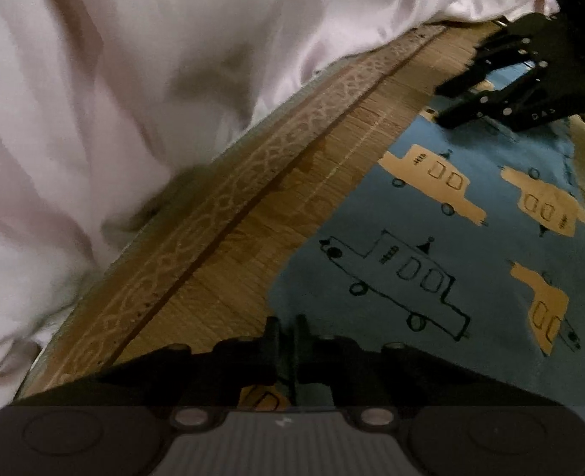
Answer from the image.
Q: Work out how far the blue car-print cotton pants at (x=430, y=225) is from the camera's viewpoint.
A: Maybe 7 inches.
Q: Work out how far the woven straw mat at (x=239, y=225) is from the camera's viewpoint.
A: Maybe 8 inches.
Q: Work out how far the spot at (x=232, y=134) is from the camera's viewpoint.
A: Maybe 9 inches.
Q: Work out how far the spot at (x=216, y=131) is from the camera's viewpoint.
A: Maybe 9 inches.
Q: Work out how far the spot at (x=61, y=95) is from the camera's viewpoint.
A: Maybe 6 inches.
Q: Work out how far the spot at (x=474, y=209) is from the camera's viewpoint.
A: Maybe 7 inches.
